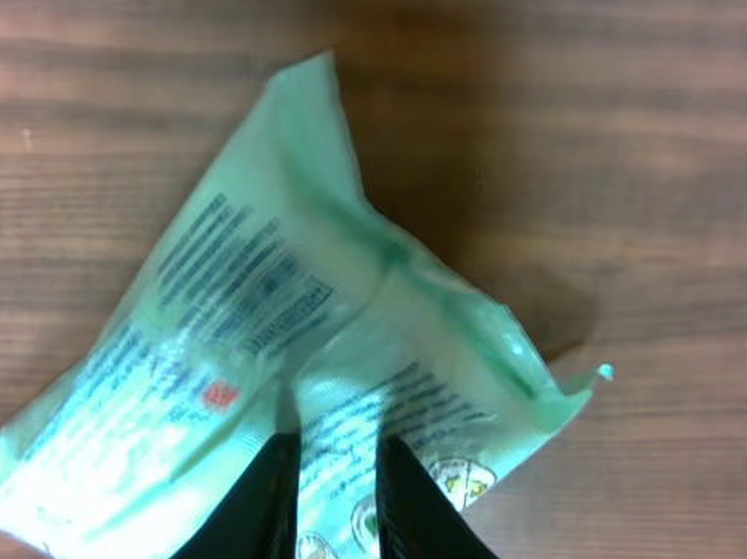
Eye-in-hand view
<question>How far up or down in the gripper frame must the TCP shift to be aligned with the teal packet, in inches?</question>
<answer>up 1.2</answer>
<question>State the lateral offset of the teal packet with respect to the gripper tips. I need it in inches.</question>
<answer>left 0.3</answer>
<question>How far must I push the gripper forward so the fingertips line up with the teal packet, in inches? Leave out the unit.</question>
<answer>0.3</answer>
